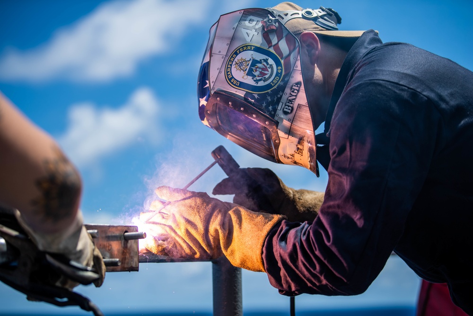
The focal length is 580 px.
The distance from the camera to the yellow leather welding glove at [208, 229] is 106.6cm.
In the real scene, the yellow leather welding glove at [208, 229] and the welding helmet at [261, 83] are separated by 29.6cm, point to point.
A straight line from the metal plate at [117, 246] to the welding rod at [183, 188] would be 26.8cm long.
